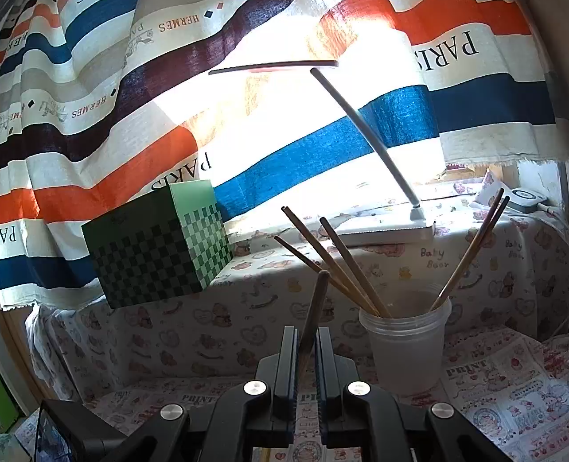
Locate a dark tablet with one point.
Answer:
(53,448)

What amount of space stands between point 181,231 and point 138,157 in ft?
0.620

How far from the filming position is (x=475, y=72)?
240 millimetres

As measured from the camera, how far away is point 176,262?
307mm

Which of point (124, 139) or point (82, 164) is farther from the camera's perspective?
point (82, 164)

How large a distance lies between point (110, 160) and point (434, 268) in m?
0.493

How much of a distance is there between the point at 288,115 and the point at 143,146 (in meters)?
0.232

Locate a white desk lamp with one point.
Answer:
(363, 129)

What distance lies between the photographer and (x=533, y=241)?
0.252 m

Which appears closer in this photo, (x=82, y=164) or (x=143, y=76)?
(x=143, y=76)

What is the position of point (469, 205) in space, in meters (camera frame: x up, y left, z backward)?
(0.048, -0.277, -0.344)

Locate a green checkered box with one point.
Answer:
[159, 249]

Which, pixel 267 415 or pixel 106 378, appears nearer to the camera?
pixel 267 415

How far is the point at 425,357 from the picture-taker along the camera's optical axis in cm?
21.9

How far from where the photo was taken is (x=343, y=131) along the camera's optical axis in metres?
0.371

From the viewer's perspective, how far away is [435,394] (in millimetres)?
214

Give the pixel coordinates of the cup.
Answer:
(407, 346)

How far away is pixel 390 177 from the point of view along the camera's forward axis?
1.002 ft

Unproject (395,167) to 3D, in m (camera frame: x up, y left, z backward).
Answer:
(0.078, -0.128, -0.297)

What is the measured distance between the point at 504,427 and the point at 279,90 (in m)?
0.500

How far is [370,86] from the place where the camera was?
0.926 feet
